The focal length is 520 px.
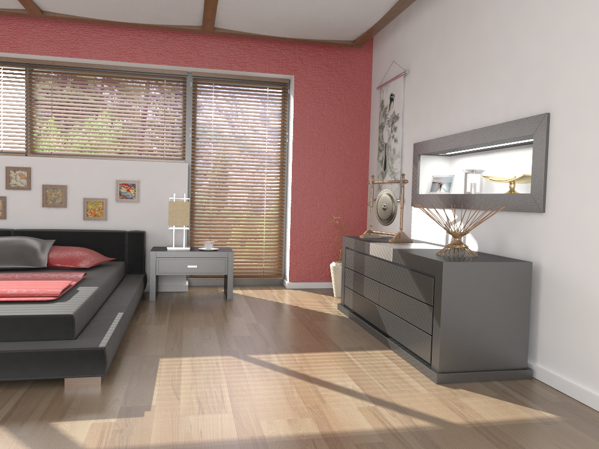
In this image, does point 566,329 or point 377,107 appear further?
point 377,107

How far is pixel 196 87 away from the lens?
201 inches

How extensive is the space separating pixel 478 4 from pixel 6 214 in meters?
4.10

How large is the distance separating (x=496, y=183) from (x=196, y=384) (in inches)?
92.8

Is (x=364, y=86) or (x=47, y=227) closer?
(x=47, y=227)

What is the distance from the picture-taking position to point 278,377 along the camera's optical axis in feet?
8.53

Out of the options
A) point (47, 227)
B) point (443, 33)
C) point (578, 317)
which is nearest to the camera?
point (578, 317)

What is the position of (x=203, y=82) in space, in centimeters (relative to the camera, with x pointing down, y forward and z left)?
(-139, 508, 94)

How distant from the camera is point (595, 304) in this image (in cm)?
233

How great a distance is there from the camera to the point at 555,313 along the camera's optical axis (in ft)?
8.47

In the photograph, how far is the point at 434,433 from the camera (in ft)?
6.62

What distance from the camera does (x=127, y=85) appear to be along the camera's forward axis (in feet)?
16.2

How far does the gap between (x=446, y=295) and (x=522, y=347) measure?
20.4 inches

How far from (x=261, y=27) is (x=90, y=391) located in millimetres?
3244

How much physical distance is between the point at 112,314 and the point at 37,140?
2.56 meters

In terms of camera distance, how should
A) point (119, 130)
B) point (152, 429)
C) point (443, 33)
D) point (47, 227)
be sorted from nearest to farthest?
point (152, 429)
point (443, 33)
point (47, 227)
point (119, 130)

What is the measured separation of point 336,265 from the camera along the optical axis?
4.70 meters

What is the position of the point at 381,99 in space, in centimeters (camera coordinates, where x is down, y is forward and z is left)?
(-119, 491, -78)

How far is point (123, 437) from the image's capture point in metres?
1.92

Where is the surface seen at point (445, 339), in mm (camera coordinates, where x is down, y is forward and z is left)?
(572, 2583, -727)

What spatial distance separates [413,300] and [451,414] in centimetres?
78

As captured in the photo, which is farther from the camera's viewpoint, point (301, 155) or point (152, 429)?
point (301, 155)

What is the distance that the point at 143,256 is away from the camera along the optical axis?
459cm
